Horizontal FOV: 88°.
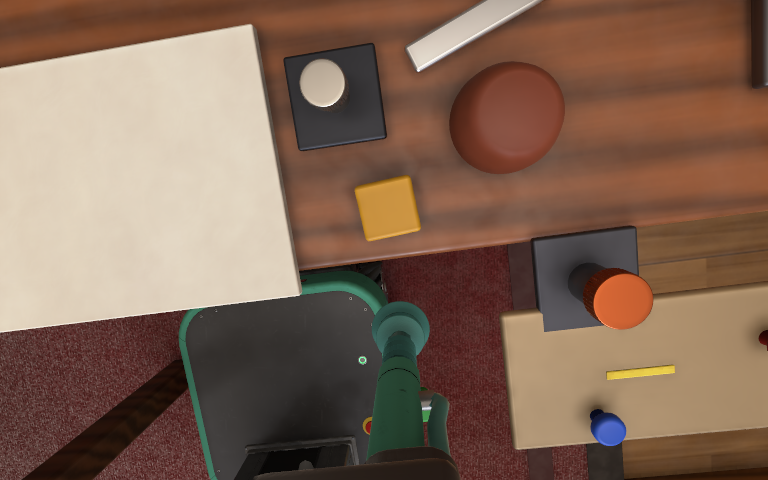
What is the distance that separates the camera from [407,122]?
35.1 cm

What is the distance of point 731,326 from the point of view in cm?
35.3

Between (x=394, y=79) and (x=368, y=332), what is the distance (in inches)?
25.72

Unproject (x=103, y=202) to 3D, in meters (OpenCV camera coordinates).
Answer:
(-0.258, -0.034, 0.365)

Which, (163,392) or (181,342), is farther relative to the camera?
(163,392)

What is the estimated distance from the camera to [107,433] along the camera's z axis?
0.84m

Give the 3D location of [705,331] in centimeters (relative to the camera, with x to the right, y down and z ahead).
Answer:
(28.7, 8.2, 35.5)

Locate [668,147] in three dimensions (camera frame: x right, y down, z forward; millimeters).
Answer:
(246, -80, 343)

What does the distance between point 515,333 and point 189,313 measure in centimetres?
79.6

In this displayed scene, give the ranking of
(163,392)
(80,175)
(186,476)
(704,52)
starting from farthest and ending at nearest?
(186,476) → (163,392) → (80,175) → (704,52)

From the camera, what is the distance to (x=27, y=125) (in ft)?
1.17

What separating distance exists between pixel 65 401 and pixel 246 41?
1414 mm

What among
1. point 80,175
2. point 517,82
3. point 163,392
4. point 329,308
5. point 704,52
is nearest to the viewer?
point 517,82

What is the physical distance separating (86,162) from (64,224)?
6.3cm

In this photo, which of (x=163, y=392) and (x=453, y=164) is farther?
(x=163, y=392)

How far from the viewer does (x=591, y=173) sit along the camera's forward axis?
1.146ft

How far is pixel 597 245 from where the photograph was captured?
349 mm

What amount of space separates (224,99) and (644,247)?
3.755 feet

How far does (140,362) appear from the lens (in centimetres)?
119.5

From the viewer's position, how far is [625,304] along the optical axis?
0.30 meters

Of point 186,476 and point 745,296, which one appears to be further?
point 186,476

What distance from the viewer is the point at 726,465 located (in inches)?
46.22

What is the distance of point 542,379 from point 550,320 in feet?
0.19
